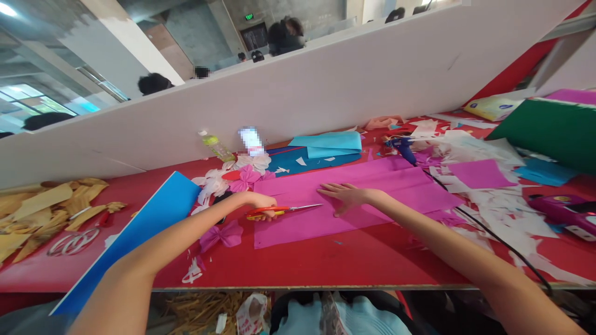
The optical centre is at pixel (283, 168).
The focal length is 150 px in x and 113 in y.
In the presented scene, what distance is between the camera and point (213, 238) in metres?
0.415

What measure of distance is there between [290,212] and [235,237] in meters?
0.178

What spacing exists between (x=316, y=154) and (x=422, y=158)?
1.067 ft

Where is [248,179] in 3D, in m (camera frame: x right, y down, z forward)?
(-0.133, 0.053, 0.553)

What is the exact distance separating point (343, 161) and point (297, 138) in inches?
9.42

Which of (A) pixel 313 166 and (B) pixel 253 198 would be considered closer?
(B) pixel 253 198

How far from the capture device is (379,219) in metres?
0.345

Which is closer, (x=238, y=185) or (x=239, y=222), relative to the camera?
(x=239, y=222)

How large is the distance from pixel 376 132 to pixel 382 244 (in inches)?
21.20

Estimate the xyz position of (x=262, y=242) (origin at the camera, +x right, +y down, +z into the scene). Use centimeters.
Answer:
(-5.4, 24.8, 37.2)

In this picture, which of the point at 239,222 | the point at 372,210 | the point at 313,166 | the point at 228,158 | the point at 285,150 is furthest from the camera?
the point at 228,158

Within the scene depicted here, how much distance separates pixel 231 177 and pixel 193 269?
13.99 inches

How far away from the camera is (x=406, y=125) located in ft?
1.929

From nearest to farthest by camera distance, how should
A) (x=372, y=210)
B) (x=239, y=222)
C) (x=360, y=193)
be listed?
(x=360, y=193)
(x=372, y=210)
(x=239, y=222)

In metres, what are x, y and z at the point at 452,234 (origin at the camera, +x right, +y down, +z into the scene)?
(0.269, 0.138, 0.233)

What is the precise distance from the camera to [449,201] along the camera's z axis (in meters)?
0.340

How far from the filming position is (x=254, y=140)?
0.611 metres

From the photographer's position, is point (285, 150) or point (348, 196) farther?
point (285, 150)

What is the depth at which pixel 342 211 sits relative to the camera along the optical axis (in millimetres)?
361

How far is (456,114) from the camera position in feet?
1.904

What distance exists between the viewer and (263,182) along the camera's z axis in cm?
53.7

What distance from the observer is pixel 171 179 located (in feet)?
1.536

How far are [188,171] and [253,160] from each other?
415 mm
